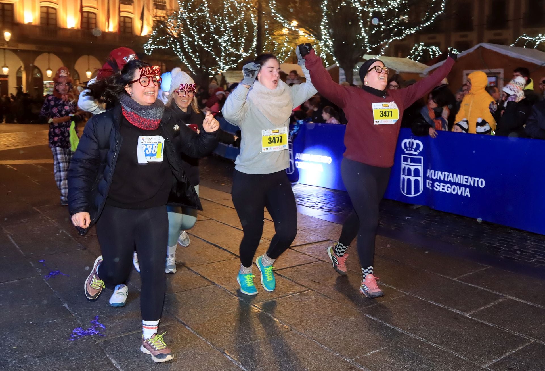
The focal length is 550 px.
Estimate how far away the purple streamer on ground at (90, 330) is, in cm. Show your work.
Edge pixels: (71, 333), (105, 328)
True span ≈ 24.7 cm
Span in pixels = √((105 − 71)² + (333 − 328)²) = 34 px
Distance from the camera = focal length × true span / span in pixels = 550 × 24.7 / 34 = 399.6 cm
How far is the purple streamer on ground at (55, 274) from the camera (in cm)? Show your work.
Edge pixels: (45, 279), (66, 274)
True span ≈ 19.5 cm
Span in pixels = √((66 − 45)² + (279 − 274)²) = 22 px
Distance from the camera = focal length × true span / span in pixels = 550 × 19.5 / 22 = 487.5 cm
